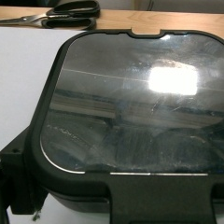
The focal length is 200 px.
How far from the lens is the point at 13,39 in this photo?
257mm

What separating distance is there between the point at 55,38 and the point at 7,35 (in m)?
0.07

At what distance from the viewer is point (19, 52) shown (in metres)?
0.24

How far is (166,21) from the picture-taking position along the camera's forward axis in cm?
27.8

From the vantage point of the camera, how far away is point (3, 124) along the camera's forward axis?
18.0 centimetres

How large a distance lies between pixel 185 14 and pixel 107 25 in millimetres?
113

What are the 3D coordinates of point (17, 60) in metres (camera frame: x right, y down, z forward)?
(-0.104, -0.057, 0.231)

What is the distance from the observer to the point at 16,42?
25.2cm

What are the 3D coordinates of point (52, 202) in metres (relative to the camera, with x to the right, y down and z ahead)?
(-0.039, 0.060, 0.137)

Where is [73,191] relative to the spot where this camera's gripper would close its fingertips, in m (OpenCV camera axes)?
(-0.028, 0.017, -0.052)

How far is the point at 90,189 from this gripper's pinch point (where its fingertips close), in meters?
0.06

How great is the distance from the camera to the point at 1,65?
0.23 metres

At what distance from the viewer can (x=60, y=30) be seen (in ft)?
0.85

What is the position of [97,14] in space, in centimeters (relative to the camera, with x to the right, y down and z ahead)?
(-2.1, -14.2, 29.7)

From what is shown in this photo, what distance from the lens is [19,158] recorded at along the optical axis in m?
0.07

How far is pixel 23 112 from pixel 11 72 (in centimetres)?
6.0

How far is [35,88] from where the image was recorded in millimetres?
202

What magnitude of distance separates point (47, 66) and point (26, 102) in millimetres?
48

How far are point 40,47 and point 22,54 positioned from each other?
21 millimetres

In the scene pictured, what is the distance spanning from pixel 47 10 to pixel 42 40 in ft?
0.34
